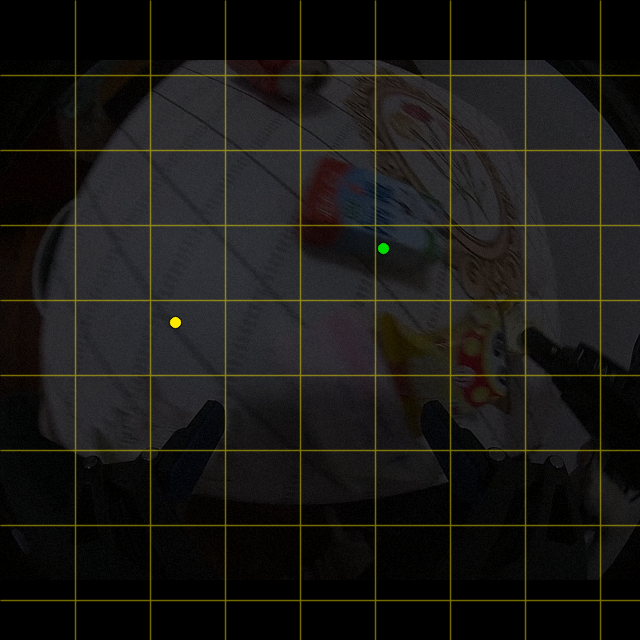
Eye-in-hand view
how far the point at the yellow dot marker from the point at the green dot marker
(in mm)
approx. 125 mm

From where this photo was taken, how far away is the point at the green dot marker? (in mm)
approx. 130 mm

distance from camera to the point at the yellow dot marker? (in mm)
approx. 120 mm

